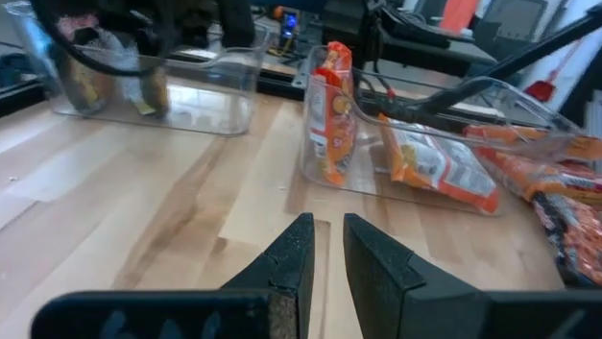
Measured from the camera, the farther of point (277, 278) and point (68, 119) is point (68, 119).
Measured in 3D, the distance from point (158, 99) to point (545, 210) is 422 millimetres.
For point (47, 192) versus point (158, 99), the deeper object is point (158, 99).
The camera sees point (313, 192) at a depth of 309 millimetres.
